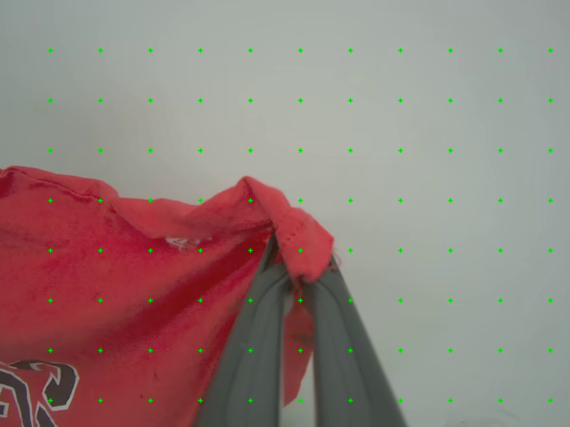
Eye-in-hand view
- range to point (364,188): 12 inches
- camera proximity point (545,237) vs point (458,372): point (545,237)
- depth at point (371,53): 13 inches
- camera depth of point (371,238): 13 inches
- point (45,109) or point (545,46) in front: point (545,46)
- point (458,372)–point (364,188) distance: 11 inches
